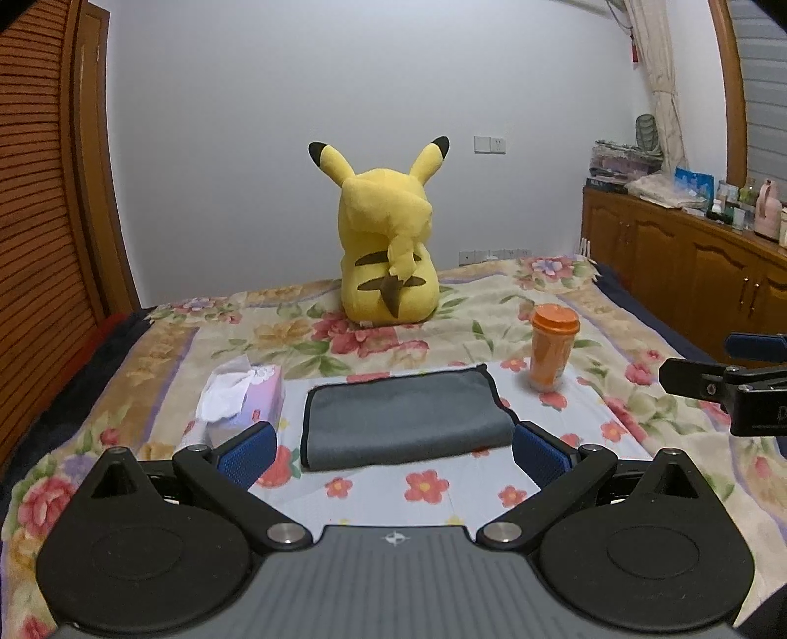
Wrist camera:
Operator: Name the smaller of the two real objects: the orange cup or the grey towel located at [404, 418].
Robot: orange cup
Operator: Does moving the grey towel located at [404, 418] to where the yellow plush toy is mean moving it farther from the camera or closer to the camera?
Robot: farther
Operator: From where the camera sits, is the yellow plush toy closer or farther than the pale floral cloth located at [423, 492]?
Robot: farther
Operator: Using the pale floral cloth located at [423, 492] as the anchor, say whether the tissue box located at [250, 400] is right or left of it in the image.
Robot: left
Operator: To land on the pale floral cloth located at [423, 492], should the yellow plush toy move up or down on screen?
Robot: down
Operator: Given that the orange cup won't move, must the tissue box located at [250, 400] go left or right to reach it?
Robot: right
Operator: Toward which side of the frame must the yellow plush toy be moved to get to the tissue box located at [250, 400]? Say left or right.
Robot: left
